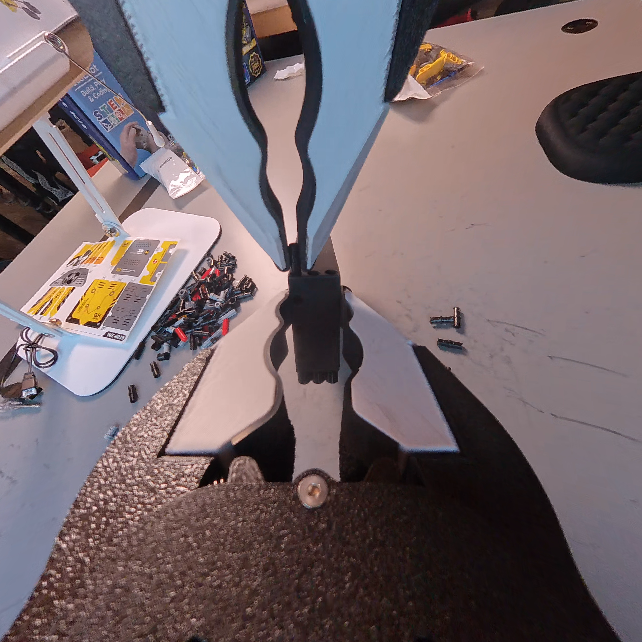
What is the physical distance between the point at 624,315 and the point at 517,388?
0.086 metres

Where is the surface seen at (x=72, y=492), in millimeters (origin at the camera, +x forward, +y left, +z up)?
(206, 190, -131)

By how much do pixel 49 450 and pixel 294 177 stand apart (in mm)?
364

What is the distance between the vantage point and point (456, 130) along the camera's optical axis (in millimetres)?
300

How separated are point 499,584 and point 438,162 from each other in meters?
0.333

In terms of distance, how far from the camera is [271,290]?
256 mm

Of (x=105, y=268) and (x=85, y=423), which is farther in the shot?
(x=105, y=268)

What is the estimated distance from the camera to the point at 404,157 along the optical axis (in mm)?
299

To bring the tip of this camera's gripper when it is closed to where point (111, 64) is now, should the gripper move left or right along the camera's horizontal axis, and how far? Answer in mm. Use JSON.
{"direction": "left", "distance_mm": 48}

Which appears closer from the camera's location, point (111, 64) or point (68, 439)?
point (111, 64)

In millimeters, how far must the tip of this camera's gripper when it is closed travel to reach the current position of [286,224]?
177

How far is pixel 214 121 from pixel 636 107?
0.358m

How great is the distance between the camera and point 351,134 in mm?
79

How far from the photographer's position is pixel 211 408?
0.239ft

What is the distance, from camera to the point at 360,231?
0.865 ft

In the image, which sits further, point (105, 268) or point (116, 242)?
point (116, 242)

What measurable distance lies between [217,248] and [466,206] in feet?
0.844

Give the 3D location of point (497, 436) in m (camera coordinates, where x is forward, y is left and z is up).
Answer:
(0.067, -0.044, -0.029)

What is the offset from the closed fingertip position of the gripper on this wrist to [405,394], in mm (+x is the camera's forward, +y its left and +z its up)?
(-75, -24, -36)

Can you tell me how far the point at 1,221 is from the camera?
1370 millimetres

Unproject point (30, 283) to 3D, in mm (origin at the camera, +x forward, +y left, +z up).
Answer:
(359, 387, 51)

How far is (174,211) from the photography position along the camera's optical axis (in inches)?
14.11

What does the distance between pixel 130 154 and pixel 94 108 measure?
0.196 ft

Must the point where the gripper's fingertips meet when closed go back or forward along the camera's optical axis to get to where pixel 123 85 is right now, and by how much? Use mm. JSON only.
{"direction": "forward", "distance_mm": 199}

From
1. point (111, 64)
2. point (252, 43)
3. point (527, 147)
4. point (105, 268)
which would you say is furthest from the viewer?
point (252, 43)

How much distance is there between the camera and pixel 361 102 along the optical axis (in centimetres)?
7.3

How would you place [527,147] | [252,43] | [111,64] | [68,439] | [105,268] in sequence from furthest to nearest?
[252,43] → [105,268] → [527,147] → [68,439] → [111,64]
